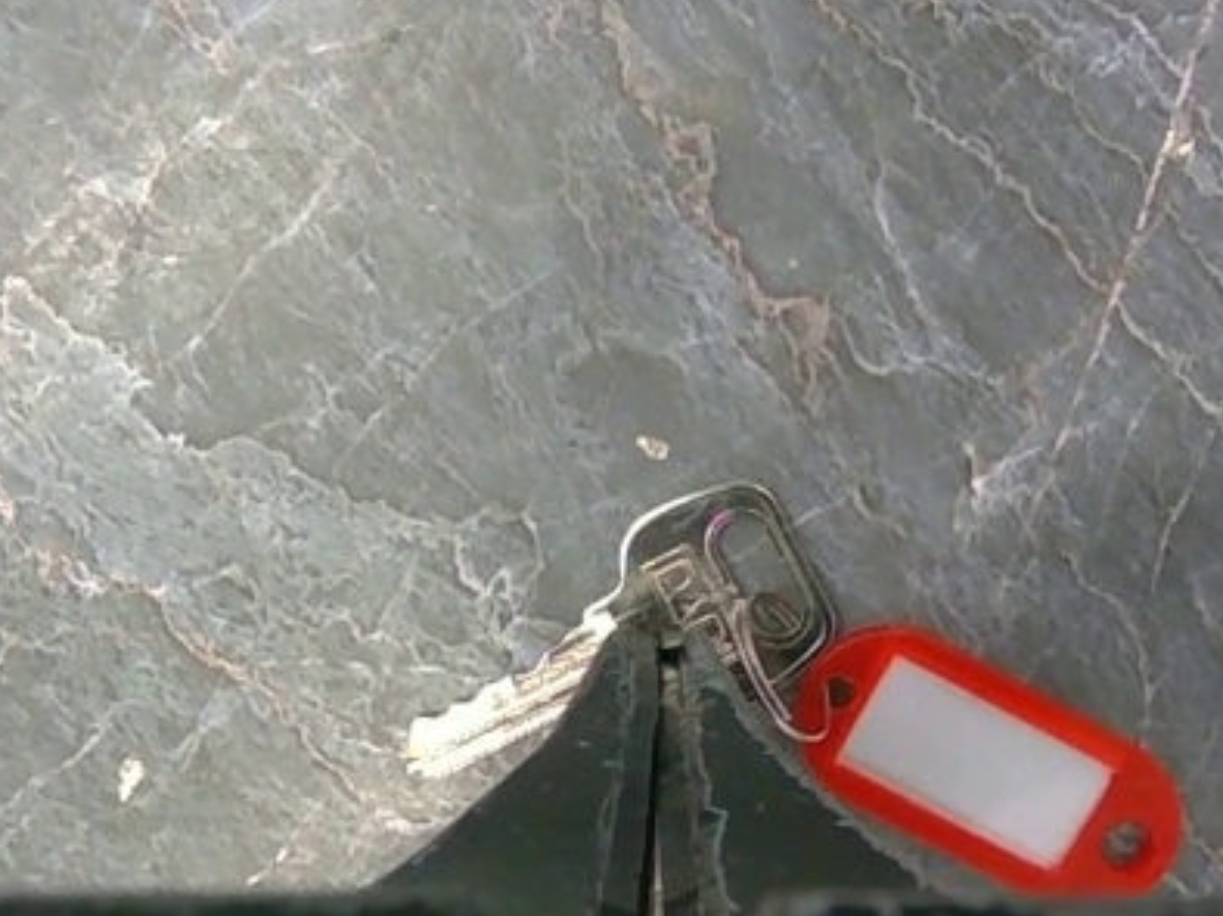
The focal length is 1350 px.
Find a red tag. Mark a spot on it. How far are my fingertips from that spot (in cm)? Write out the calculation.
Where the fingertips would meet: at (658, 656), depth ~ 15.0 cm
Red tag: at (957, 756), depth ~ 15.4 cm
Ahead = object depth - fingertip depth = 15.4 - 15.0 = 0.4 cm
Right of the fingertips ~ 3.4 cm
Down from the fingertips ~ 1.2 cm
Total distance = sqrt(ahead**2 + right**2 + down**2) = sqrt(0.4**2 + 3.4**2 + 1.2**2) = 3.6 cm
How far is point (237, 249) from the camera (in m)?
0.154
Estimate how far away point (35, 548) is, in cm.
15.8
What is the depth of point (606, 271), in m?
0.153
